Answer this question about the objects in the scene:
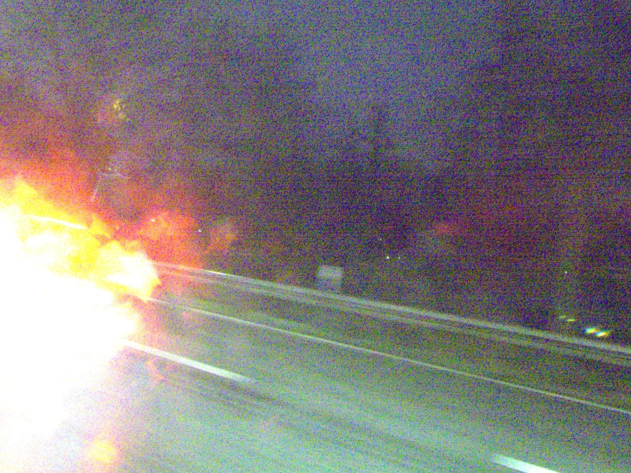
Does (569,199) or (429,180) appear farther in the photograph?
(429,180)

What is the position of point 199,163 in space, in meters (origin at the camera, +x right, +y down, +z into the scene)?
(-4.08, -2.46, 17.15)

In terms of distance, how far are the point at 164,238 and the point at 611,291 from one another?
13.9 meters

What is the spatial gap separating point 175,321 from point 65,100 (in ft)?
58.2

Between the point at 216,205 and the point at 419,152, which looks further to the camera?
the point at 216,205

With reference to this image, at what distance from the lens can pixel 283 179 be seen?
58.3ft

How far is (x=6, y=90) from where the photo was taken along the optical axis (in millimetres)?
25601

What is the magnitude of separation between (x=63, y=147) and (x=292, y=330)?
23.8 meters

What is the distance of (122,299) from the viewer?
16.2ft

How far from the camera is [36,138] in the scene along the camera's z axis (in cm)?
2339

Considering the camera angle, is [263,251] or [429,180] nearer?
[263,251]

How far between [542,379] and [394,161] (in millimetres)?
39673

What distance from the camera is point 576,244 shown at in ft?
38.4

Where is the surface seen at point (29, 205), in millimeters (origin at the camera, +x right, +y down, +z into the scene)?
(-12668, -1327, 21294)

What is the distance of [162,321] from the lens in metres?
8.64

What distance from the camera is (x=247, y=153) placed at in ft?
55.0

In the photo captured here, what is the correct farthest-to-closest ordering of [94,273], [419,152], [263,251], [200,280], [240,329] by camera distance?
[263,251] → [419,152] → [200,280] → [240,329] → [94,273]

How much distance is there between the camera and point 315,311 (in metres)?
10.9

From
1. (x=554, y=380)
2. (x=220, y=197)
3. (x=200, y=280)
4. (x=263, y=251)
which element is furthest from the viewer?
(x=220, y=197)

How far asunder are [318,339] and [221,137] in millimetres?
9329

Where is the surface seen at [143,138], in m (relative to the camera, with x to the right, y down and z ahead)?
(-6.92, -3.80, 19.56)

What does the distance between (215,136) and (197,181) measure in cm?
183

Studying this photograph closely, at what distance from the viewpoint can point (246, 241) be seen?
17.2 meters
